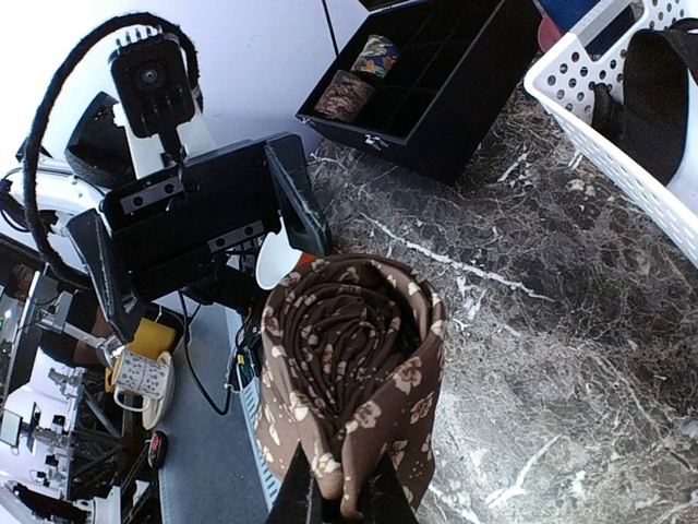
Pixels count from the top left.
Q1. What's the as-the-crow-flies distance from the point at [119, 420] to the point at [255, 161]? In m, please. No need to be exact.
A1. 3.67 metres

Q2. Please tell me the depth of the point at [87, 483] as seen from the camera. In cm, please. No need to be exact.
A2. 219 centimetres

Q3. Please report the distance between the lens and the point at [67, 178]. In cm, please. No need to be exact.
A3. 32 centimetres

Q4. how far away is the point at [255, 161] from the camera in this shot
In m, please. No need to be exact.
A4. 0.20 metres

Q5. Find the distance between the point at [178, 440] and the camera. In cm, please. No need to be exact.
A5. 63 centimetres

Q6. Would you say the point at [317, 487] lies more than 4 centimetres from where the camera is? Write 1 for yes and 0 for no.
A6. 1

